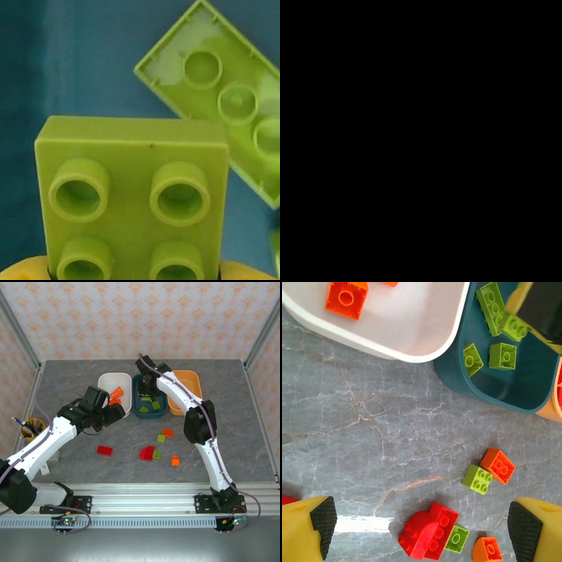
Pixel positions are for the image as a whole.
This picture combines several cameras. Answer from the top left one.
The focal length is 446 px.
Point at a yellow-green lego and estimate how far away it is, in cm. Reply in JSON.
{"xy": [132, 190], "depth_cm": 7.5}
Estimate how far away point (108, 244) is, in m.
0.079
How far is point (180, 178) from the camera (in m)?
0.069
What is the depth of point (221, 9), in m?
0.151
